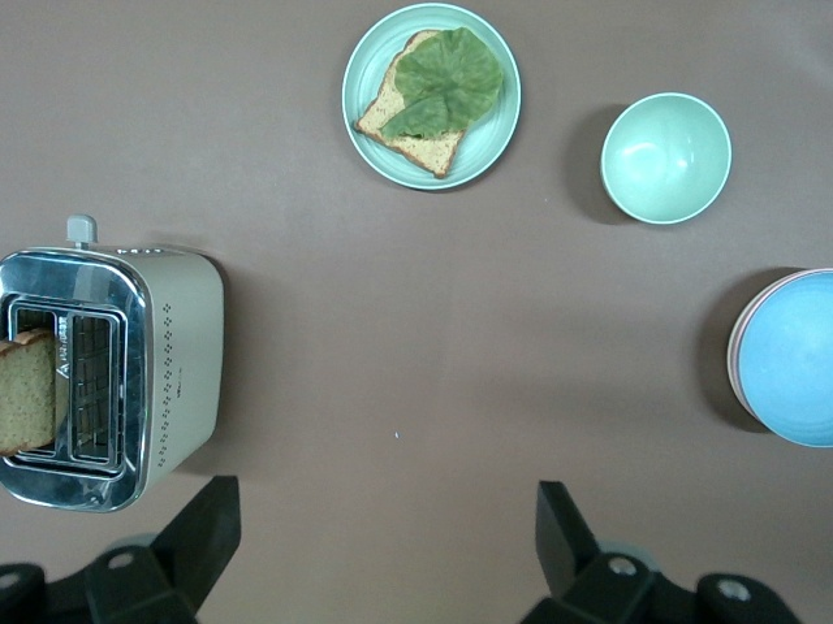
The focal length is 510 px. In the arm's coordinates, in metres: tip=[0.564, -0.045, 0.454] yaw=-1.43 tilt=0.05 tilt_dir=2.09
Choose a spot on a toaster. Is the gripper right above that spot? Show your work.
Toaster: at (134, 312)
Going straight down, the gripper lands at: (428, 329)
Gap right in the image ~ -0.259 m
Gap up in the image ~ 0.042 m
Image right, in the arm's axes = (cos(yaw), sin(yaw)) = (cos(-1.43), sin(-1.43)) = (0.140, -0.990)
Image up, in the arm's axes = (-sin(yaw), cos(yaw)) = (0.990, 0.140)
Move = gap right * image right + gap up * image up = -0.259 * (0.140, -0.990) + 0.042 * (0.990, 0.140) = (0.005, 0.262) m
Target = tip + move = (0.564, -0.045) + (0.005, 0.262) = (0.569, 0.217) m
Distance to move = sqrt(0.005**2 + 0.262**2) = 0.262 m
Lined up (within 0.02 m)? 0.262 >= 0.02, so no
